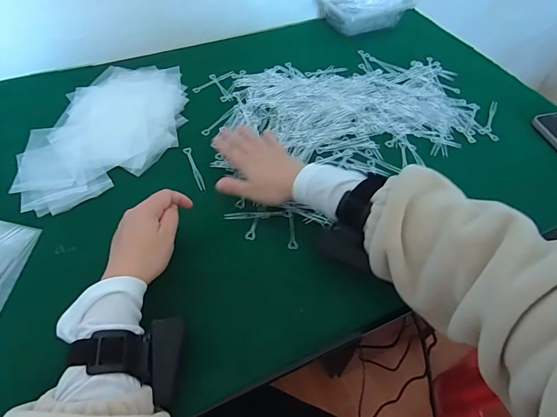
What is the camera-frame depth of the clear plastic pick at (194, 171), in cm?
55.2
